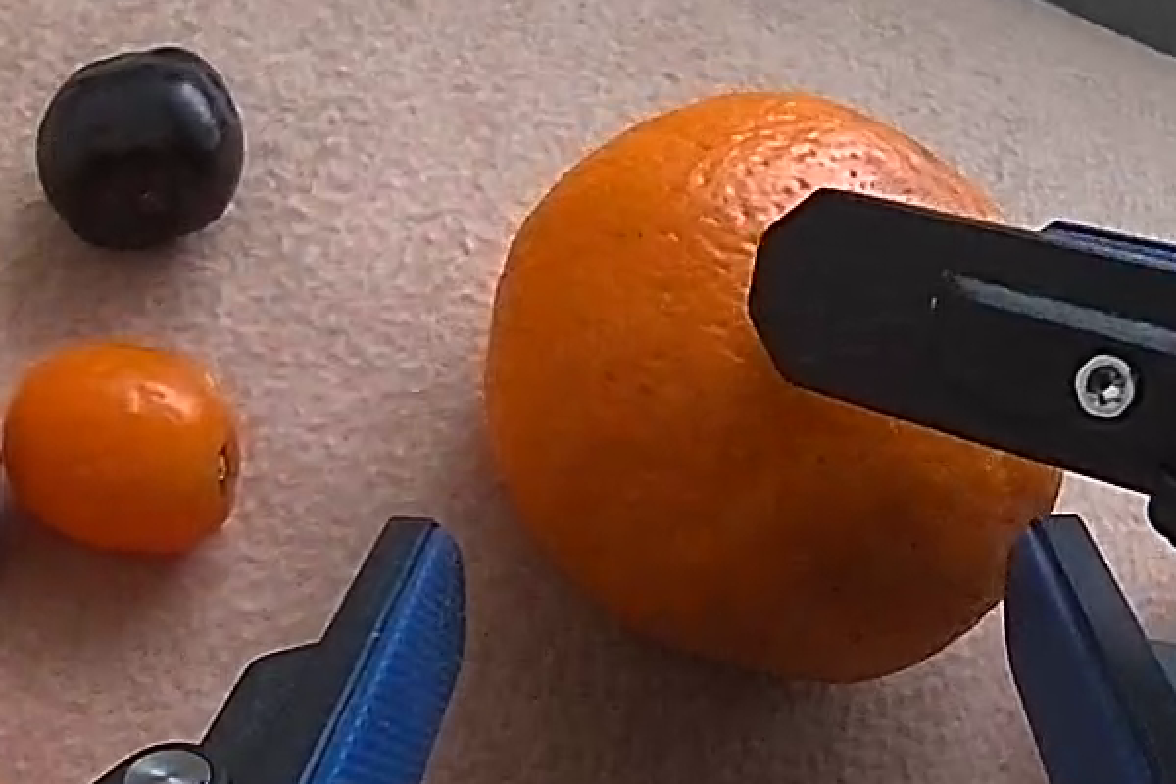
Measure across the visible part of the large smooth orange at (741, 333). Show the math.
True size ≈ 6.8 cm
Edges: (684, 106), (829, 679)
Size in the image = √((829 - 684)² + (679 - 106)²) = 591 px
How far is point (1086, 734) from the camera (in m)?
0.090
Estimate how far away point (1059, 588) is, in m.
0.102
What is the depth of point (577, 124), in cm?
19.9
